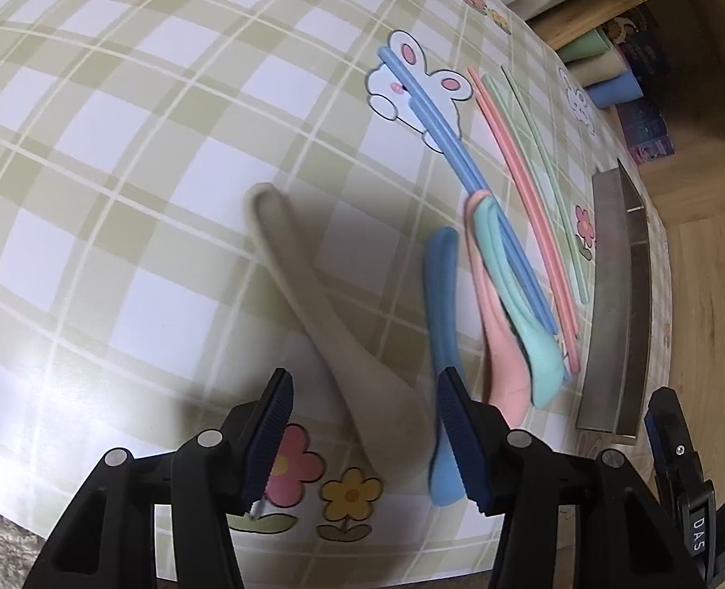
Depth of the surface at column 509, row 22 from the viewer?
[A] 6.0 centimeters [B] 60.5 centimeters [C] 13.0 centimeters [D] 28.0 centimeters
[D]
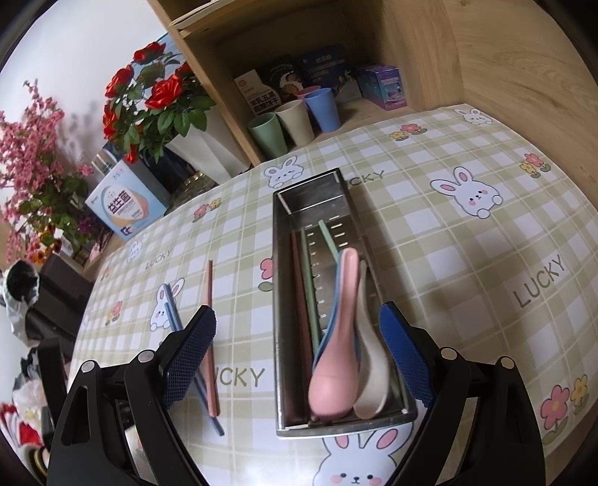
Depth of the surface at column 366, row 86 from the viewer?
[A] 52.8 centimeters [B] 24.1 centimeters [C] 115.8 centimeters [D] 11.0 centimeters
[A]
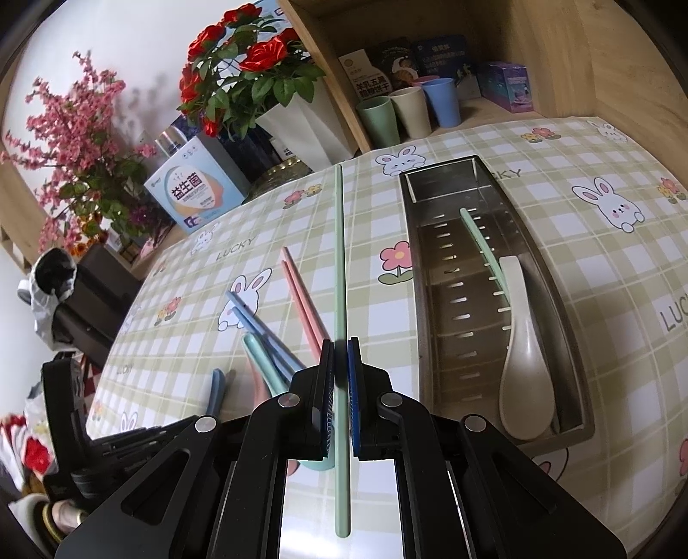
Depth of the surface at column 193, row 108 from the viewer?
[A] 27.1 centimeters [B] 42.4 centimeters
[B]
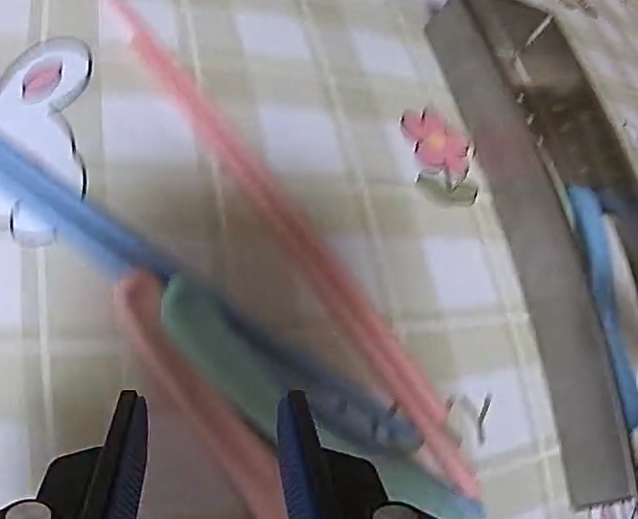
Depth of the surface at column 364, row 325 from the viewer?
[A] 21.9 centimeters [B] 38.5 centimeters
[A]
